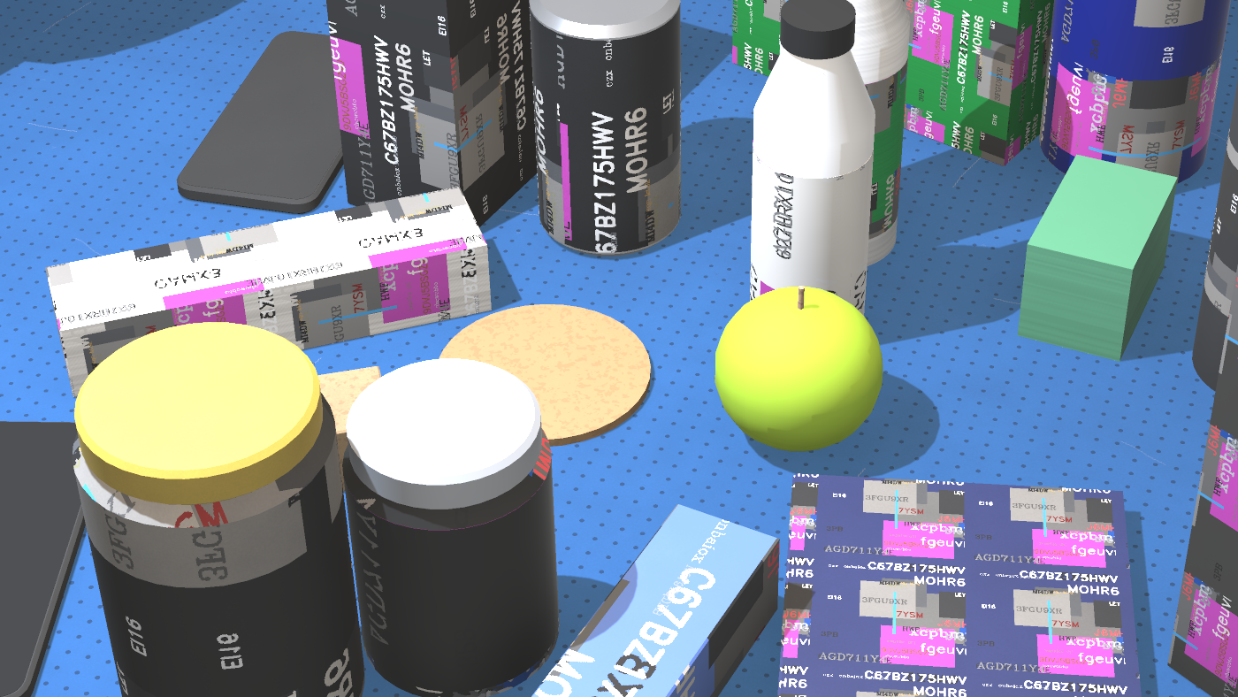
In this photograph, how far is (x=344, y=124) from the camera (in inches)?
43.85

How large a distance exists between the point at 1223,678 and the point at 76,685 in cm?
42.2

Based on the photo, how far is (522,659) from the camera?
2.903 feet

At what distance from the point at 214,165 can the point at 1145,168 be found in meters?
0.439

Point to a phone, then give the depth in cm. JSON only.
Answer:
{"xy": [273, 134], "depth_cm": 117.7}

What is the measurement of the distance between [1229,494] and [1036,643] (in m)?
0.102

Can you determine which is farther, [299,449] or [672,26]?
[672,26]

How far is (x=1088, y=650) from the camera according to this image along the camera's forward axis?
35.11 inches

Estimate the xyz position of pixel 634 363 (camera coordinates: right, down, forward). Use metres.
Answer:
(0.007, 0.006, 1.040)

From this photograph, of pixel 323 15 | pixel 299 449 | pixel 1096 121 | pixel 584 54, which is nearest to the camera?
pixel 299 449

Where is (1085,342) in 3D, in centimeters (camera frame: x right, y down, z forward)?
(20.1, -0.2, 104.3)

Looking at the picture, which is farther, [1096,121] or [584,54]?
[1096,121]

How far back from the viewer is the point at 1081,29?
109.4cm

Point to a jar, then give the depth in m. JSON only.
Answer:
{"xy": [217, 517], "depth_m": 0.785}

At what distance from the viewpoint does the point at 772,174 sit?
996 millimetres

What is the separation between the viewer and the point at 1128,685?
0.878 meters

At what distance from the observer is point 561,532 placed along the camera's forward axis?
37.93 inches

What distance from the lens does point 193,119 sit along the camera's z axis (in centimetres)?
120.3

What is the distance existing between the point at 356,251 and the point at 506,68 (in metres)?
0.117
